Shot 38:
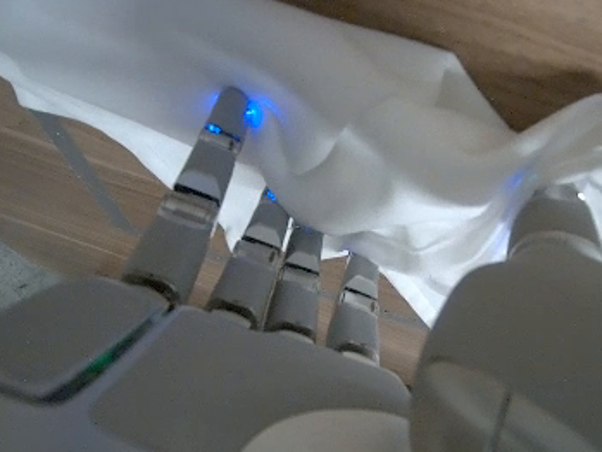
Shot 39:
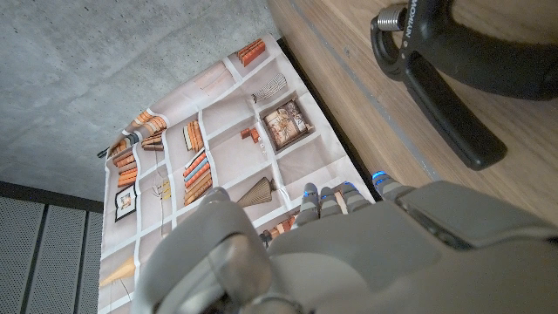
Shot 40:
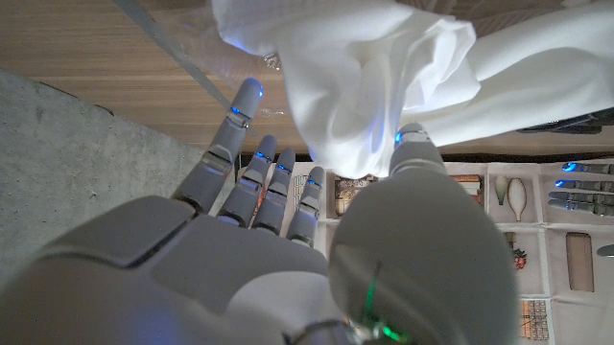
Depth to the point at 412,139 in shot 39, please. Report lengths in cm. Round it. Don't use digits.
twenty-four centimetres
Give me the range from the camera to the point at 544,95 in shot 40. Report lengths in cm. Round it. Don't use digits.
thirteen centimetres
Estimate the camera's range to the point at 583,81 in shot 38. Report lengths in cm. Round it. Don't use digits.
ten centimetres
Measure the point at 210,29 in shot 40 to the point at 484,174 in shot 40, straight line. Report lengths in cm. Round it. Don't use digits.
eighty-one centimetres
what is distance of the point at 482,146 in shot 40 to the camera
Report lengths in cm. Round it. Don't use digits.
fifty-eight centimetres
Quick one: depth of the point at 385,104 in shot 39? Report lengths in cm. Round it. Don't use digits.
twenty-seven centimetres
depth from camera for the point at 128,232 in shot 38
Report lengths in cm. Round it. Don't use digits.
thirty-two centimetres
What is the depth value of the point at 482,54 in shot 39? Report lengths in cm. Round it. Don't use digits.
eleven centimetres
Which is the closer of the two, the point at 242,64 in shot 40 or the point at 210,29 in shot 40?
the point at 210,29 in shot 40
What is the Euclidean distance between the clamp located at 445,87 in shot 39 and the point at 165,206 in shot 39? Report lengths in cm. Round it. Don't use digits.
seventy-two centimetres
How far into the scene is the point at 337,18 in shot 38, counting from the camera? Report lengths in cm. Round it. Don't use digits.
eleven centimetres
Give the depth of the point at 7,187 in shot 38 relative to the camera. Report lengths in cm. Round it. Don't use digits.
thirty-two centimetres
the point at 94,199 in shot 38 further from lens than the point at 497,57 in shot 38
yes
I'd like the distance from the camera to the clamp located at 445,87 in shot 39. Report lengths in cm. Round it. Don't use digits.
sixteen centimetres
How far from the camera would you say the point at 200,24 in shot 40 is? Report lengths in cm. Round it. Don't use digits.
eighteen centimetres
